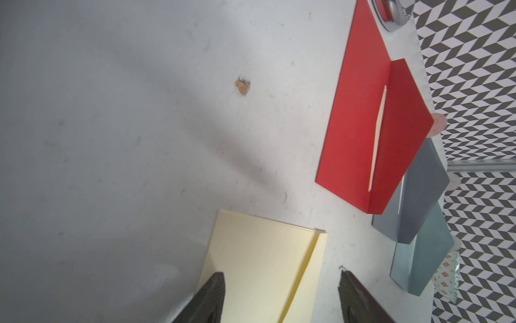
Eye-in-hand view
the cream envelope near (266, 253) distance from fingertips: 3 centimeters
